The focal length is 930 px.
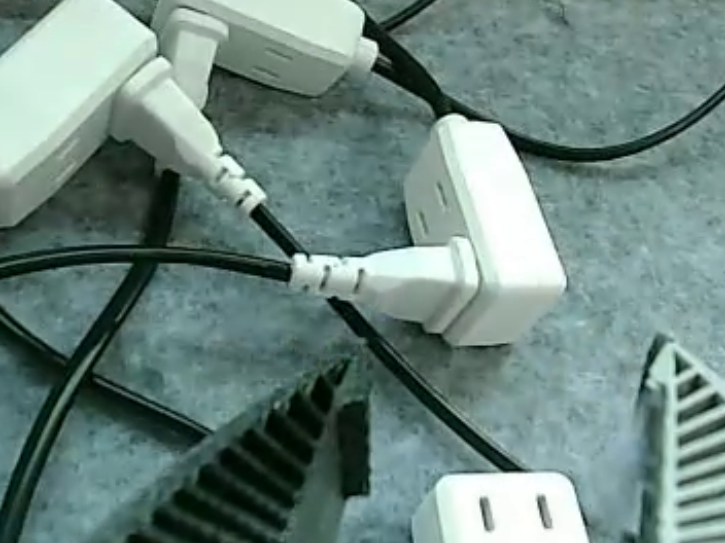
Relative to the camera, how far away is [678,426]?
10.9 centimetres

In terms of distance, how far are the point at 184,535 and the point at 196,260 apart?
0.509 feet

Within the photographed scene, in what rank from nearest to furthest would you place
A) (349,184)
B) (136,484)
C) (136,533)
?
(136,533) → (136,484) → (349,184)

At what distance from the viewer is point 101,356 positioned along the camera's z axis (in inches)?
9.86

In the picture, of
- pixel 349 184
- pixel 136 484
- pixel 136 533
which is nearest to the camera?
pixel 136 533

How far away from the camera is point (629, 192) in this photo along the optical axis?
0.340 metres

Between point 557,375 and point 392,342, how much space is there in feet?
0.170

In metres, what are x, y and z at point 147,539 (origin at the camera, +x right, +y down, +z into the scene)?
(-0.022, 0.027, 0.096)

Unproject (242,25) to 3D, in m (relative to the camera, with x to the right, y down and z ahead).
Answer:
(-0.039, -0.080, 0.305)

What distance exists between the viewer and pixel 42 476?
0.755 feet

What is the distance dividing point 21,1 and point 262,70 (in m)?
0.088

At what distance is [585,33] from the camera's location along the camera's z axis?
15.54 inches

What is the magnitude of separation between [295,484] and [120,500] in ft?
0.446

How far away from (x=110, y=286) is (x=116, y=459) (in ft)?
0.170

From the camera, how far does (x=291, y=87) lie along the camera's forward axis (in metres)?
0.326

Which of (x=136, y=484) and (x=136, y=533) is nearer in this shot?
(x=136, y=533)

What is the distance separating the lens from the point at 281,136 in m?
0.318

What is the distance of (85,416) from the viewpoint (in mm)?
240

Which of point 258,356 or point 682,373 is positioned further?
point 258,356

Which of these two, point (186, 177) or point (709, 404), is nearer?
point (709, 404)

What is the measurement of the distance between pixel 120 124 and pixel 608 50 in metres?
0.218

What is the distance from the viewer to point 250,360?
0.261 meters

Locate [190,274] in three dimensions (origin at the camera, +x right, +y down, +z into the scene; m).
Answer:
(-0.050, 0.001, 0.275)
